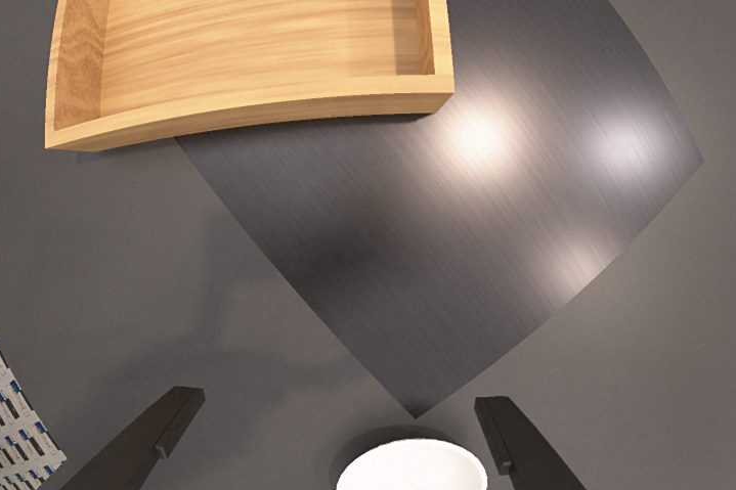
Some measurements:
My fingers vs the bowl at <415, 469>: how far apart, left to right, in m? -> Right: 0.035 m
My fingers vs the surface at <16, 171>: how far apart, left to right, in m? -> Left: 0.233 m
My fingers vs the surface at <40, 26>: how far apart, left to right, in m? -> Left: 0.220 m
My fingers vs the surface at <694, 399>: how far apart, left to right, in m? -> Right: 0.257 m
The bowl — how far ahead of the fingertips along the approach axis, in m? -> 0.083 m
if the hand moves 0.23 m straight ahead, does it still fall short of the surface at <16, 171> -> No
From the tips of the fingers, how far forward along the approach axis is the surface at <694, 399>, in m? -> 0.089 m
